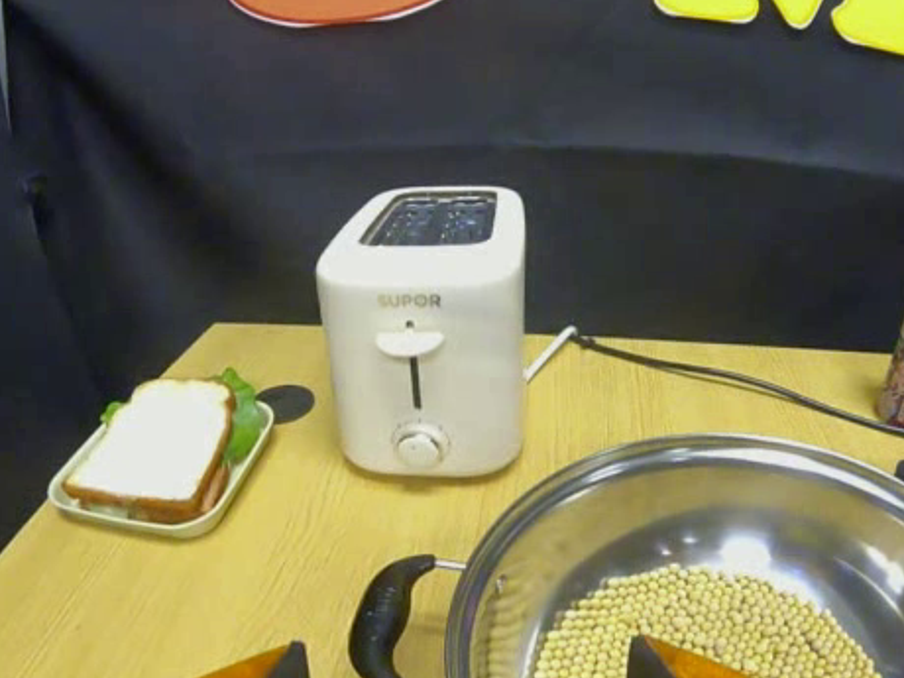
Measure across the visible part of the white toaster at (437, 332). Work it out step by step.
Physical size ≈ 11.0 cm
Endpoints: (325, 332), (521, 332)
Apparent size = 521 − 325 = 196 px
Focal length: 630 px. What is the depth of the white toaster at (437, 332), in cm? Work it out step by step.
Depth = focal length × physical size / apparent size = 630 × 11.0 / 196 = 35.4 cm
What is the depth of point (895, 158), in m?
0.554
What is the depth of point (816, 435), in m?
0.433
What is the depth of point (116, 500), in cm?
32.7
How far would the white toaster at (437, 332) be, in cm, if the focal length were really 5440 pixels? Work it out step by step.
Depth = focal length × physical size / apparent size = 5440 × 11.0 / 196 = 305.3 cm
